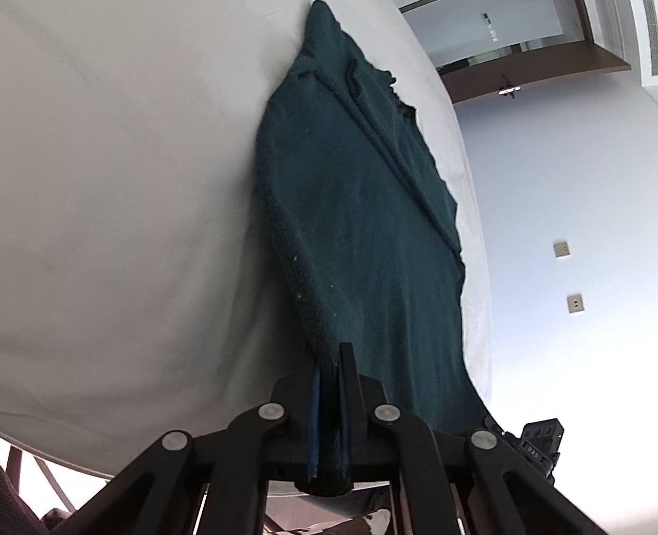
Input: Which of the two, pixel (67, 311) or pixel (573, 334), is further from the camera?
Output: Pixel (573, 334) sits farther back.
Input: How far from the camera would you say pixel (246, 175) is?
Output: Roughly 18.7 centimetres from the viewpoint.
Input: How far are pixel (246, 175) and pixel (347, 29) from each other?
Output: Close to 39.8 centimetres.
Input: Which is more close to camera, pixel (347, 29) or pixel (457, 15)?
Output: The nearer one is pixel (347, 29).
